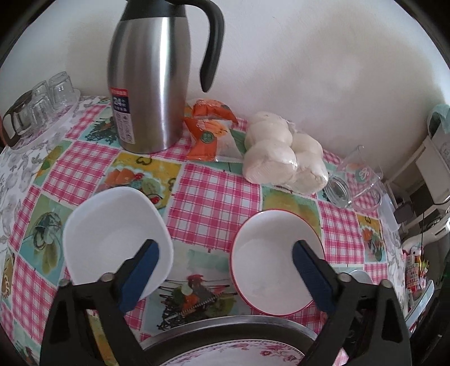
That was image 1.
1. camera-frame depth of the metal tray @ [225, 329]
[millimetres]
Somewhere near 110 mm.
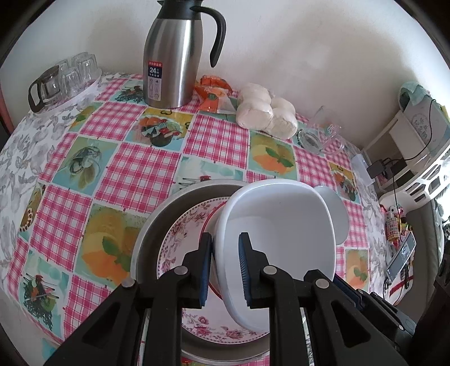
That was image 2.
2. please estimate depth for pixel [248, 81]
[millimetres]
It's 458 mm away.
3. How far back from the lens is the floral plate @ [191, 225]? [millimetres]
200 mm or so.
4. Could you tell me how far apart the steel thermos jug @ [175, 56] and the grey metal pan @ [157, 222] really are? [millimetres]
Straight line: 302 mm.
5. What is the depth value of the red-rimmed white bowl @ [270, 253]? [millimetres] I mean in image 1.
Looks like 213 mm.
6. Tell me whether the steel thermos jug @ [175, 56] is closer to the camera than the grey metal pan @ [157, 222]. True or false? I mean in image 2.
false
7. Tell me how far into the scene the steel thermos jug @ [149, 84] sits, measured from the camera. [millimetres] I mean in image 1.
Roughly 170 mm.
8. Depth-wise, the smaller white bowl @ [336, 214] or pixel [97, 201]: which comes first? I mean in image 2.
Looks like pixel [97, 201].
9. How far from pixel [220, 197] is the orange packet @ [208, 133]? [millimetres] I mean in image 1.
The distance is about 98 mm.
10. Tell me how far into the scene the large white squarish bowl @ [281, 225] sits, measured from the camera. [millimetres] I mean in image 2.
Estimated at 158 mm.
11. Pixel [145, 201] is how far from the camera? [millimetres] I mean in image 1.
Around 153 mm.
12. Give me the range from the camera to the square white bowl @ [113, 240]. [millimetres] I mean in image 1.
177 mm from the camera.
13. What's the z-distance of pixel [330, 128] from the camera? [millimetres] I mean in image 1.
Roughly 381 mm.
